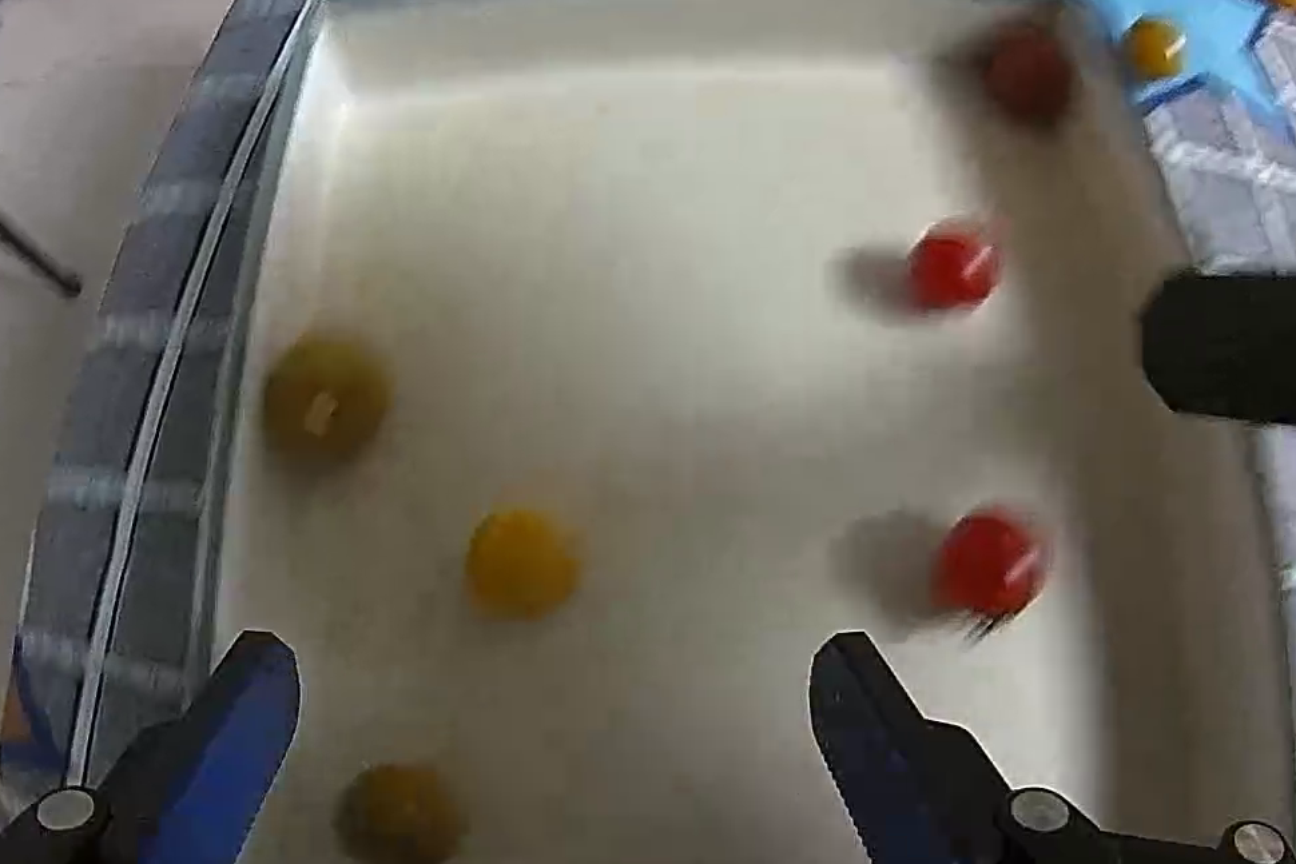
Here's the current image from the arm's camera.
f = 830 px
To carry the red tomato at (955, 261) over to the yellow cherry tomato at (525, 562), should the arm head toward the right side of the frame?
Answer: no
Which way, left or right in the image, would the red tomato at (955, 261) be shoved if the yellow cherry tomato at (525, 562) were pushed straight into it?
Answer: right
If this photo were flipped upside down, would the red tomato at (955, 261) appear below the yellow cherry tomato at (525, 562)?
Answer: yes
If you scatter-plot the objects' pixel coordinates on matplotlib's default y-up axes without inverting them, which of the yellow cherry tomato at (525, 562) or the red tomato at (955, 261) is plotted higher?
Answer: the yellow cherry tomato
